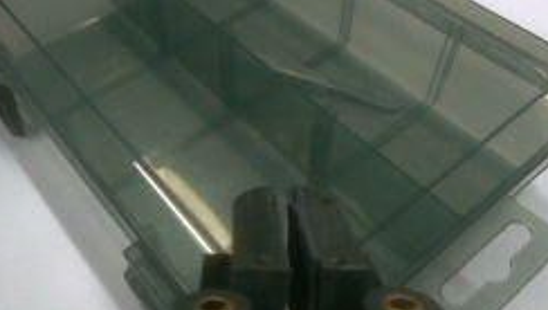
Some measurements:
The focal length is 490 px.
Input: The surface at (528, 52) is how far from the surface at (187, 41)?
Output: Roughly 12.7 cm.
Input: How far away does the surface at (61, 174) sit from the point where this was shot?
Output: Roughly 18.8 cm.
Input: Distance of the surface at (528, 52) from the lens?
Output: Roughly 16.7 cm.
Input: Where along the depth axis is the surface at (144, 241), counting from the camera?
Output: Roughly 13.2 cm.
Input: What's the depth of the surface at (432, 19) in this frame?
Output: Roughly 19.0 cm.
